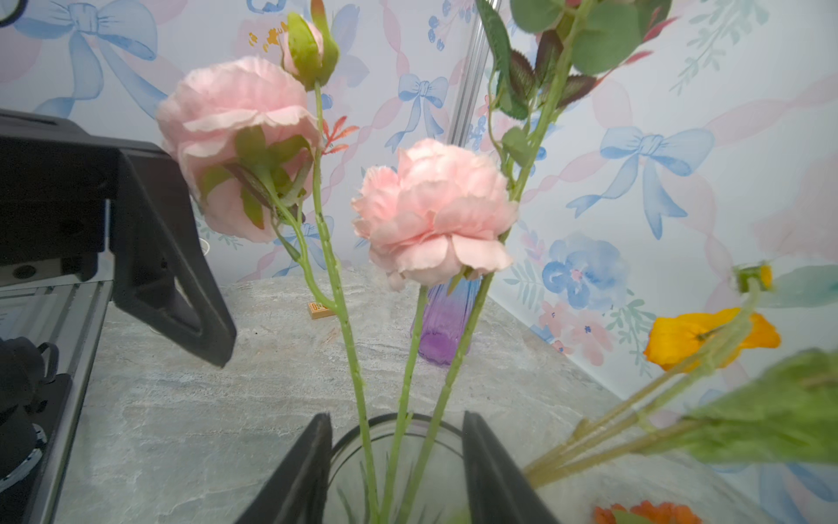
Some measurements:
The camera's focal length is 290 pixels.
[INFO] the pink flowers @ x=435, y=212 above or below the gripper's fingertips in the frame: above
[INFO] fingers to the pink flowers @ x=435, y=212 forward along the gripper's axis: 5 cm
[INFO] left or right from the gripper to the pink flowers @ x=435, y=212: right
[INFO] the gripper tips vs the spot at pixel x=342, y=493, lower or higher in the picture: higher
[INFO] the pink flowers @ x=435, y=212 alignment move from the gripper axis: right 1 cm, then up 5 cm
